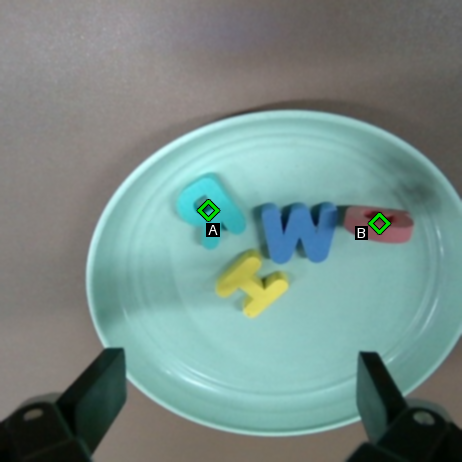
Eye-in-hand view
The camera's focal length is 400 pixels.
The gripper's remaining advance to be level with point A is 3.9 centimeters.
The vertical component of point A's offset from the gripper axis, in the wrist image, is 6.5 centimeters up.
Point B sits 8.9 centimeters from the gripper's fingertips.
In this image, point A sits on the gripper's left.
